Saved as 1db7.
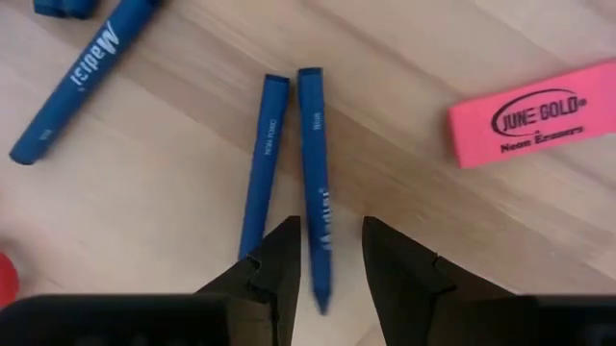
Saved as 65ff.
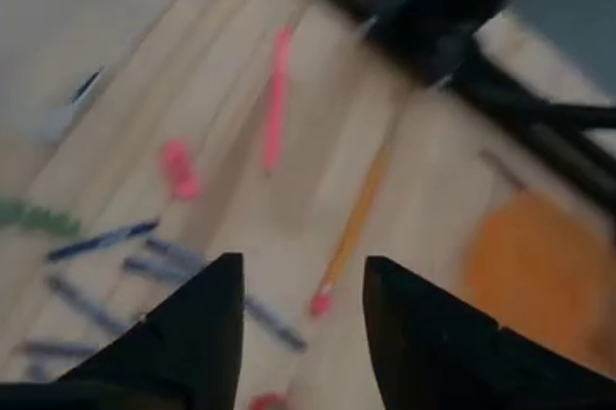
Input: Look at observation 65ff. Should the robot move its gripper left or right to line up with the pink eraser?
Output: Left.
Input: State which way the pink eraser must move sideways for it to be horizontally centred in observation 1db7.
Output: Left.
